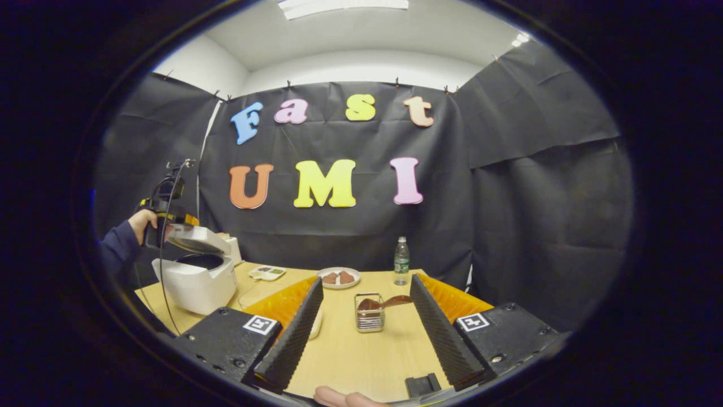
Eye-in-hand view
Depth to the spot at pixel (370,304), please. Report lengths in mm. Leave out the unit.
408

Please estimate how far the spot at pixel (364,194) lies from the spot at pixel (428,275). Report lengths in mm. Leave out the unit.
670

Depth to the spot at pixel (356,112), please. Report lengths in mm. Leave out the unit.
996

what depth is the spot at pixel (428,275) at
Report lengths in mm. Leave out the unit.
985

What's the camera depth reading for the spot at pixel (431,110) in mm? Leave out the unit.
1000

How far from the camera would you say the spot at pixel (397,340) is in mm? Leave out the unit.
332

